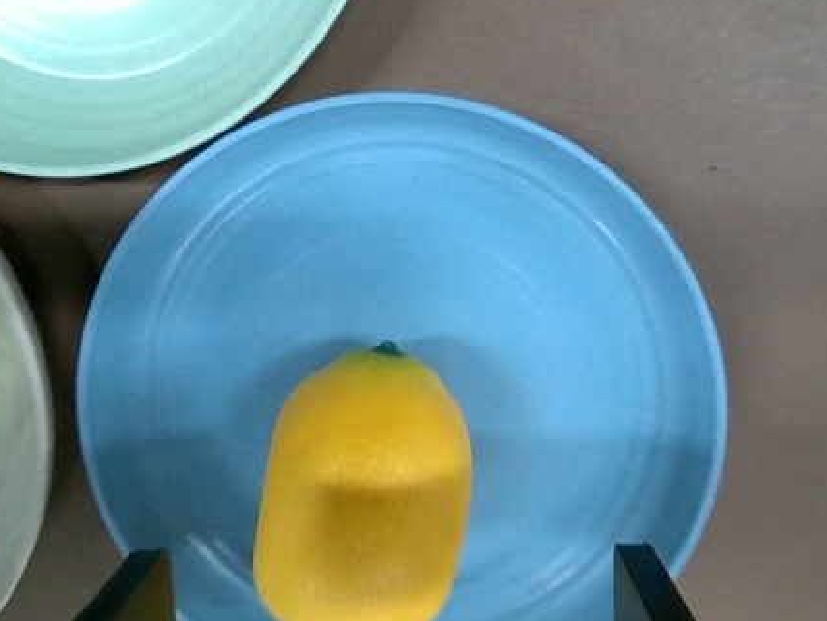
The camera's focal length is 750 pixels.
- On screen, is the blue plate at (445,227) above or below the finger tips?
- Above.
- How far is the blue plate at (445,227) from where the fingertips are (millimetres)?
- About 102 millimetres.
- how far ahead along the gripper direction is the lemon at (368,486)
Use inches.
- About 1.0 inches.
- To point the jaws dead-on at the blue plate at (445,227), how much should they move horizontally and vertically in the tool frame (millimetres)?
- 12 millimetres to the right / 70 millimetres up.
